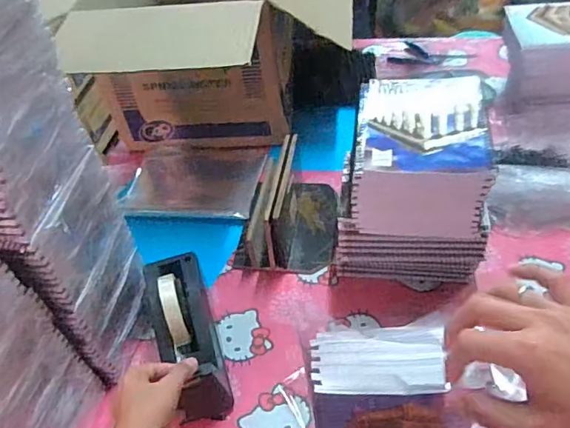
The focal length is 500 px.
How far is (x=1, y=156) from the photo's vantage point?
441 millimetres

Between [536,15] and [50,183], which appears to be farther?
[536,15]

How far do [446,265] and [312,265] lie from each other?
204mm

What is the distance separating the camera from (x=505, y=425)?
0.312 metres

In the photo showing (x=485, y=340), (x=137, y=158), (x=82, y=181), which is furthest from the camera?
(x=137, y=158)

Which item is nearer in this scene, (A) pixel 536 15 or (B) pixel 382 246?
(B) pixel 382 246

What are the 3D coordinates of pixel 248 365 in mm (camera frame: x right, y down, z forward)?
(-50, 206, 685)

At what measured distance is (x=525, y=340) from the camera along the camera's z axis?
302 mm

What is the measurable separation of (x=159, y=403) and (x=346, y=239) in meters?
0.331

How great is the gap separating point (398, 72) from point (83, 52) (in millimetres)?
694

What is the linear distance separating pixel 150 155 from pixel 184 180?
0.089 m

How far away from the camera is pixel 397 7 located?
2505mm

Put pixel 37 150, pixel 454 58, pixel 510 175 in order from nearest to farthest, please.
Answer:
pixel 37 150, pixel 510 175, pixel 454 58

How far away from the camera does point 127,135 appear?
1027mm

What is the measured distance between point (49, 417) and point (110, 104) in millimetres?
617

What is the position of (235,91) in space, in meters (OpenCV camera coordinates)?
(-0.093, -0.229, 0.940)

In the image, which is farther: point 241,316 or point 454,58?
point 454,58

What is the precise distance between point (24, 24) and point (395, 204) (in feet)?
1.448

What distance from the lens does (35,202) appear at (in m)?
0.493

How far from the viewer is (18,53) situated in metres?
0.459

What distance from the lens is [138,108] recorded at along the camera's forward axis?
0.975 metres

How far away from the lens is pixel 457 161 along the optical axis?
58.1cm

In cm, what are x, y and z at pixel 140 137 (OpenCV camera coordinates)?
(-29.5, -15.6, 102.3)
